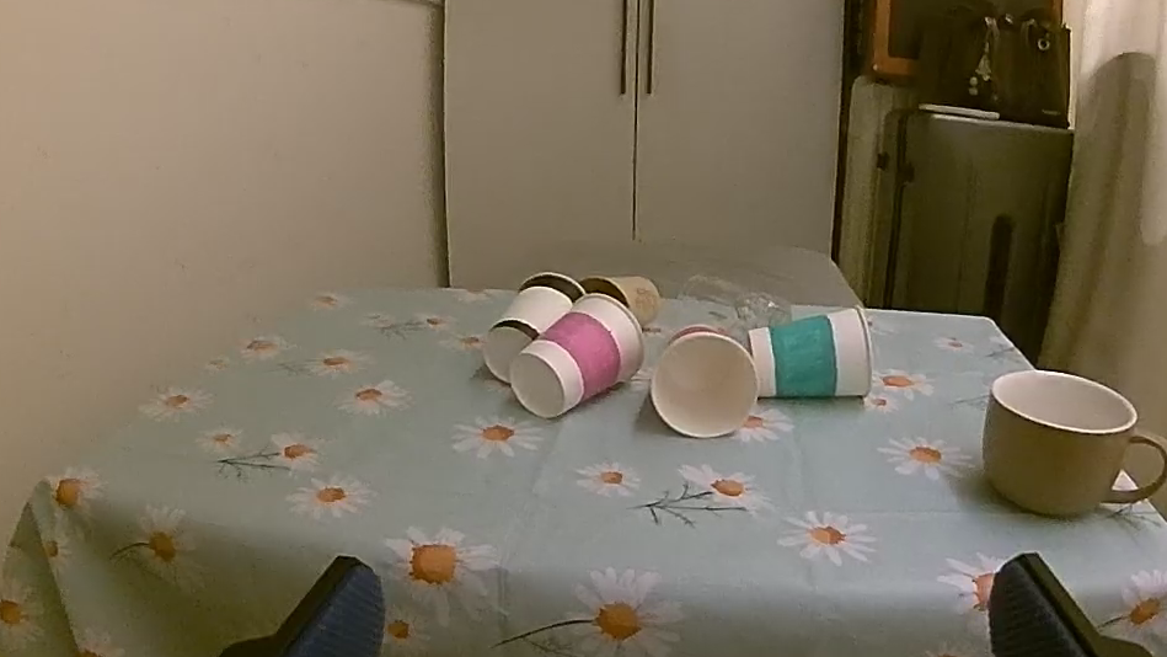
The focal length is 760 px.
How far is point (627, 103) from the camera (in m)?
1.805
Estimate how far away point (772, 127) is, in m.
1.799
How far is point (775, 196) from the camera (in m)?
1.859
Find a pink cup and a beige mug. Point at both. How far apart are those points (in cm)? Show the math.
Pink cup: pixel (590, 348), depth ≈ 56.4 cm
Beige mug: pixel (1055, 432), depth ≈ 40.2 cm
Gap in the image plane ≈ 29.1 cm
Depth gap = 56.4 − 40.2 = 16.2 cm
Total distance = √(gap in the image plane² + depth gap²) = √(29.1² + 16.2²) = 33.3 cm
